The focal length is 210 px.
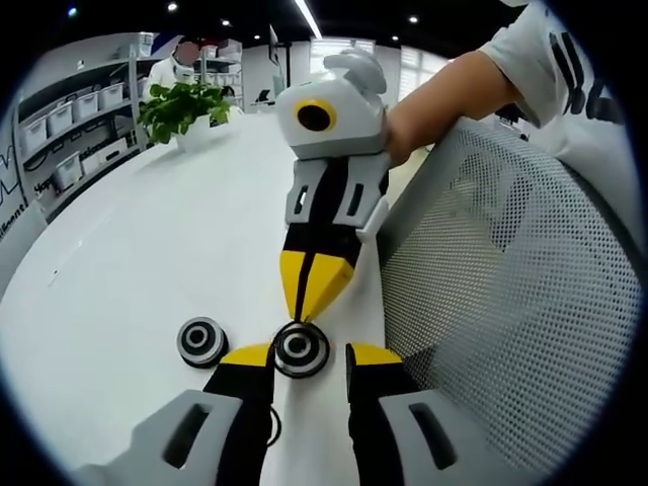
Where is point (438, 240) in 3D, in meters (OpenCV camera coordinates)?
(0.123, -0.007, 0.197)

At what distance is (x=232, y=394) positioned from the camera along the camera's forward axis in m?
0.063

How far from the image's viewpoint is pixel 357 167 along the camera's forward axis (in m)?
0.150

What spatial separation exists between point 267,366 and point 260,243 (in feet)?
0.599

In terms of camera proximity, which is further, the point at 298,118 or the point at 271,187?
the point at 271,187

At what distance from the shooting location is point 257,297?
0.638 feet

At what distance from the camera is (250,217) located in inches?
11.64

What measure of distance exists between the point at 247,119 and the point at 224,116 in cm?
74.8

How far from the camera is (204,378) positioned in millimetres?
129

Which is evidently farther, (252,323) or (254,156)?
(254,156)

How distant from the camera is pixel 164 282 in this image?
197mm

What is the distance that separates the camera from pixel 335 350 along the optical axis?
0.159 m

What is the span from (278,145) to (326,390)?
64.3 centimetres

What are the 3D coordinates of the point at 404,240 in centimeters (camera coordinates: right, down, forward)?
(10.5, -0.8, 25.1)

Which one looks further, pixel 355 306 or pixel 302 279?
pixel 355 306

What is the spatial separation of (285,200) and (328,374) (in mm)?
260

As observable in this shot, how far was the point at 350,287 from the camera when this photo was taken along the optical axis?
0.687ft

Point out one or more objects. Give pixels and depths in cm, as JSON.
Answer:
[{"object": "metal wheel", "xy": [300, 349], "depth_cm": 14.1}]
